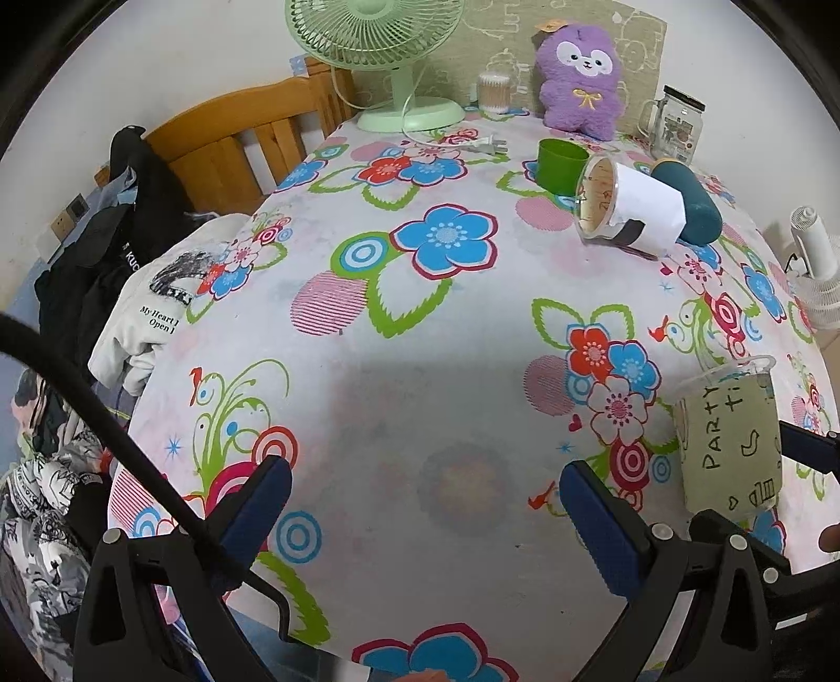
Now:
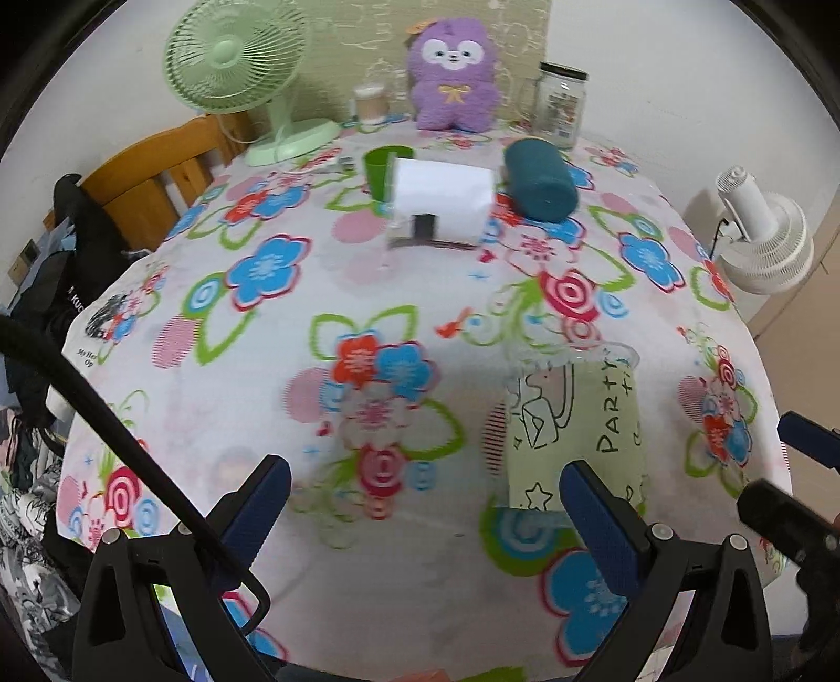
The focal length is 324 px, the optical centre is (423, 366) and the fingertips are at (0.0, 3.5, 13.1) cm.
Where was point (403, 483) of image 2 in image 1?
[650, 477]
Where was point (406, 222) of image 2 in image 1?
[620, 224]
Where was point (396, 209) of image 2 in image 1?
[615, 208]
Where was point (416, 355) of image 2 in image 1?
[642, 355]
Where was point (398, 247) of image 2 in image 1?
[592, 244]
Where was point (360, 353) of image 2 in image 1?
[594, 346]
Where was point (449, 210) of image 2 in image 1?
[654, 221]
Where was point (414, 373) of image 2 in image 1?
[643, 372]
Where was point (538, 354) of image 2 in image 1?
[719, 365]
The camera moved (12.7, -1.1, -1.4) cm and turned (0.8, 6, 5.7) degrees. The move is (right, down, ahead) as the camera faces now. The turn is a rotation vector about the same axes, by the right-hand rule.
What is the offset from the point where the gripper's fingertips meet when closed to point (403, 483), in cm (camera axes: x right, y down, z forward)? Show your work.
Match in image 1: (650, 477)
Lens distortion: too large to triangulate
Depth by eye ≈ 16.6 cm
Right of the camera ≈ -1.1 cm
Down from the camera ≈ 6.3 cm
Offset = (right, down, depth) − fingertips = (-1.1, 6.3, 16.6) − (0.0, 3.5, 13.1) = (-1.1, 2.8, 3.5) cm
Between the fingers? no
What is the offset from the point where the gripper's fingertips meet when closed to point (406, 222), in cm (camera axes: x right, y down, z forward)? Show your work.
Match in image 1: (620, 224)
Lens distortion: too large to triangulate
Depth by eye ≈ 22.0 cm
Right of the camera ≈ -1.2 cm
Down from the camera ≈ -10.5 cm
Offset = (right, down, depth) − fingertips = (-1.2, -10.5, 22.0) − (0.0, 3.5, 13.1) = (-1.2, -14.0, 8.9) cm
Between the fingers? no
